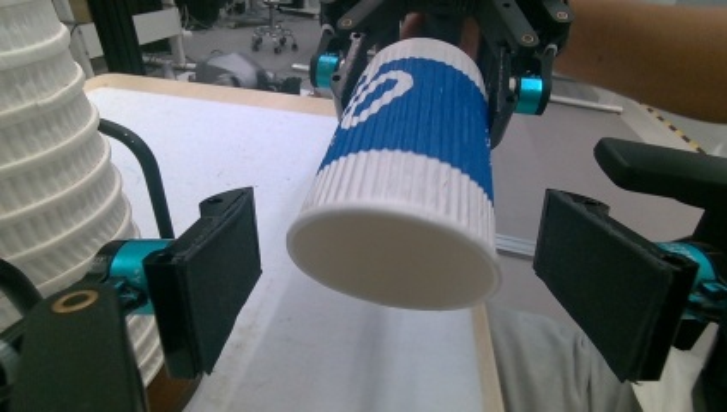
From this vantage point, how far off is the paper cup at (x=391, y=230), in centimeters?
9.8 centimeters
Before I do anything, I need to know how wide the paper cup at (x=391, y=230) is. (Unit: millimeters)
54 millimeters
